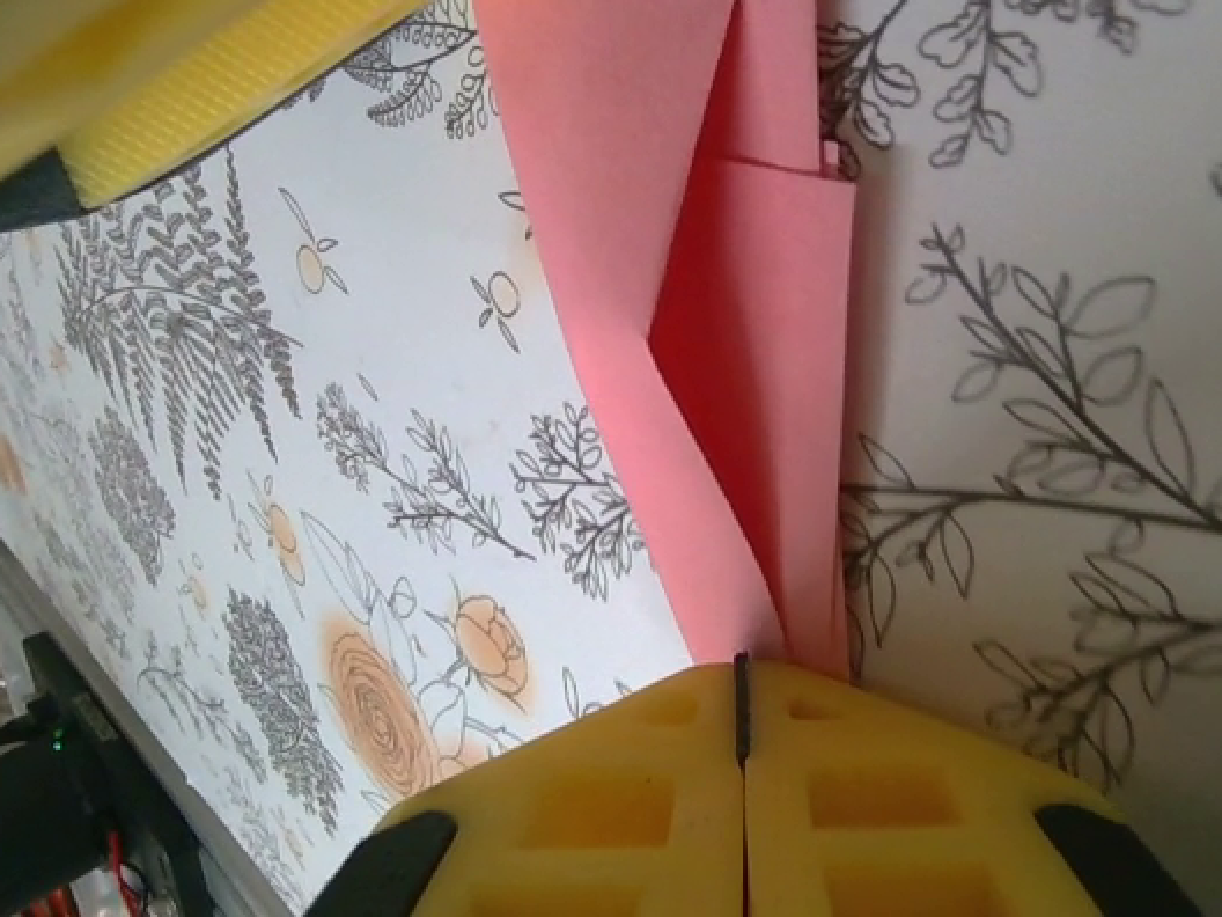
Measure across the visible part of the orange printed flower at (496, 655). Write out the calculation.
Physical size ~ 1.6 cm
Edges: (464, 600), (517, 692)
Apparent size = sqrt((517 - 464)**2 + (692 - 600)**2) = 106 px
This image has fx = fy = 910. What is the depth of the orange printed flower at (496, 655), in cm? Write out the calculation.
Distance = focal length * physical size / apparent size = 910 * 1.6 / 106 = 13.7 cm
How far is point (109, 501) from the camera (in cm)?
28.1
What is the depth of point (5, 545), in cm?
47.4
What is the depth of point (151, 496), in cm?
24.5
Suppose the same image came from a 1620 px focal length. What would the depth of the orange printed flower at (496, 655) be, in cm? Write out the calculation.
Distance = focal length * physical size / apparent size = 1620 * 1.6 / 106 = 24.5 cm
